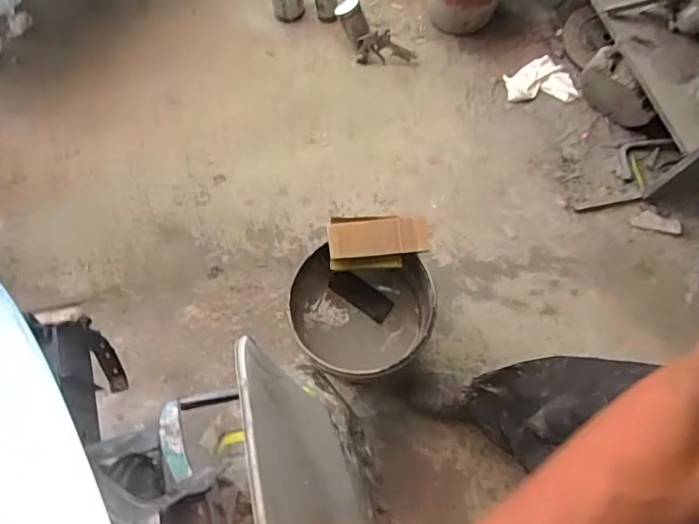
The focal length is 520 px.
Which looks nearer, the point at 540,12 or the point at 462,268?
the point at 462,268

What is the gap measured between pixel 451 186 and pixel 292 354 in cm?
67.4

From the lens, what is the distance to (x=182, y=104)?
173.6 centimetres

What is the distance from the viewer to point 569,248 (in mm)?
1476

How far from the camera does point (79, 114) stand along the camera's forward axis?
1.660m

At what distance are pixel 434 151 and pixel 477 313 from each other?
48.3 cm

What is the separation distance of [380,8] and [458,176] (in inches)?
26.96

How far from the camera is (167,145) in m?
1.674

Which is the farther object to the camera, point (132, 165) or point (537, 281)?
point (132, 165)

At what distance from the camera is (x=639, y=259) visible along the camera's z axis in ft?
4.740

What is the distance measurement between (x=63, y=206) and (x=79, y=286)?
11.29 inches

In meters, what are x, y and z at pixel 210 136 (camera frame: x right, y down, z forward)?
(-0.469, -0.423, 1.693)

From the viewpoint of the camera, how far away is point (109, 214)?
1.584 m

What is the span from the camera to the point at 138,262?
5.021 feet

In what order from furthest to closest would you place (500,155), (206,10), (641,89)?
(206,10), (500,155), (641,89)

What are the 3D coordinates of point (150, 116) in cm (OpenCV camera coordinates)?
(-67.9, -49.8, 170.2)

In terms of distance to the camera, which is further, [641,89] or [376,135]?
[376,135]

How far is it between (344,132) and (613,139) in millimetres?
780

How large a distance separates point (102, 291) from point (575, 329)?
1.329 metres

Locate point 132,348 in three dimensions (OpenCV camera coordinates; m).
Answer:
(-0.610, 0.242, 1.413)

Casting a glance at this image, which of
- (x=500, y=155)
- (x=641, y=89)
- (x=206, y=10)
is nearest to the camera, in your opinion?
(x=641, y=89)

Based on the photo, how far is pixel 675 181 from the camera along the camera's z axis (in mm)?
1342

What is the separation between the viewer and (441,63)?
5.567ft
